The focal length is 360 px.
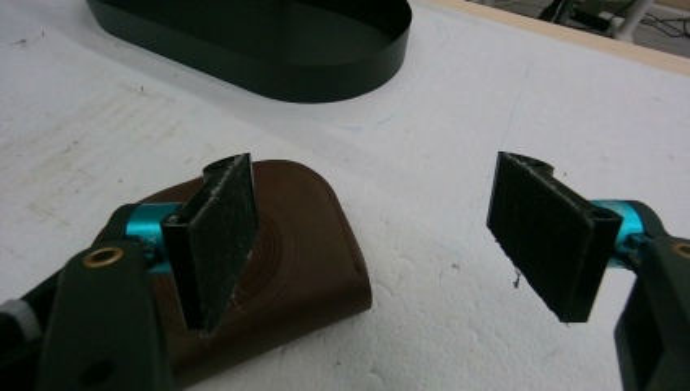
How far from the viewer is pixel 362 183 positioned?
8.00 inches

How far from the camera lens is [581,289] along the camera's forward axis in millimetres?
77

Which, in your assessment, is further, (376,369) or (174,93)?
(174,93)

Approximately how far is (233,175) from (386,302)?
97 mm

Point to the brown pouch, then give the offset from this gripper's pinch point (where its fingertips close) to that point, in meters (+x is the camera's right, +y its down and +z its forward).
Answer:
[301, 245], offset (-0.026, 0.014, 0.034)

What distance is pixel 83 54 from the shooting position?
0.904 feet

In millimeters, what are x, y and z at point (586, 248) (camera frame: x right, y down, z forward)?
(50, 11, 73)

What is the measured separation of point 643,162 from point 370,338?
20.7 centimetres

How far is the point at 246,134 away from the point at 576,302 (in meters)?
0.196

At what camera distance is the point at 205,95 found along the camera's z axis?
248 millimetres

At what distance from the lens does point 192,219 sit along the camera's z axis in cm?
7.3

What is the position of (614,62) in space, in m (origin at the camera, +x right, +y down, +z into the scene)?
(0.224, -0.110, 0.291)

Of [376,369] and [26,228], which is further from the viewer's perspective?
[26,228]

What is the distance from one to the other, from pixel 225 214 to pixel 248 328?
0.059 meters

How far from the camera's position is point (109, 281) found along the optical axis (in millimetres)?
62

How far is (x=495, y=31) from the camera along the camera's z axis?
1.037 ft

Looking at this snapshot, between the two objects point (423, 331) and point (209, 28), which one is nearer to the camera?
point (423, 331)

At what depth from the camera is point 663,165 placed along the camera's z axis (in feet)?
0.721
